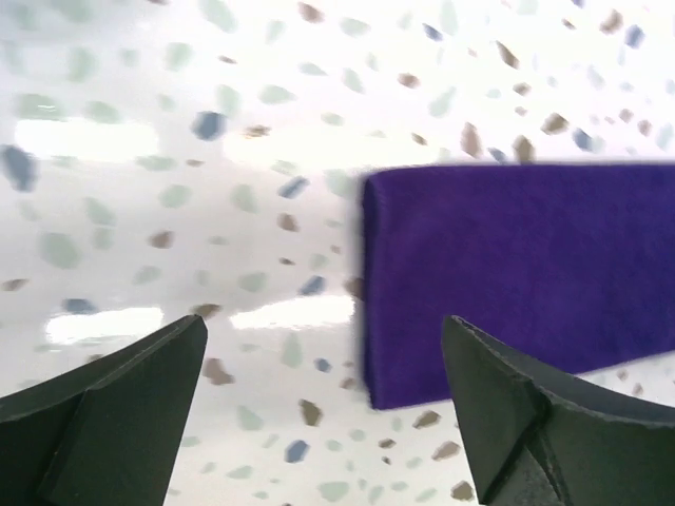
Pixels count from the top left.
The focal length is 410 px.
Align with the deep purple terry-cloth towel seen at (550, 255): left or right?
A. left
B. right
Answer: B
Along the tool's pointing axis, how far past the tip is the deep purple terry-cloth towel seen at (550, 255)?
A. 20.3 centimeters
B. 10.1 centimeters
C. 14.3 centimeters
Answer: B
